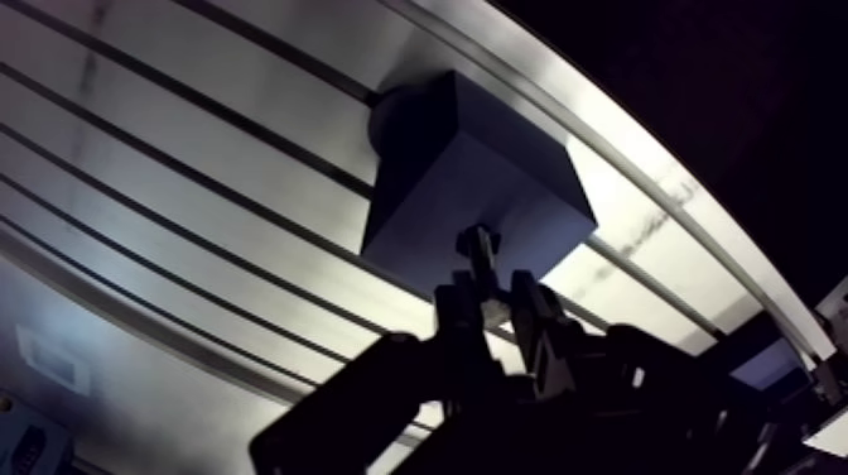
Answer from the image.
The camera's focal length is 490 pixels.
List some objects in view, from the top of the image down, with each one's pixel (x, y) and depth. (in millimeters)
- dark blue box: [454, 157], 178 mm
- dark blue box: [30, 442], 489 mm

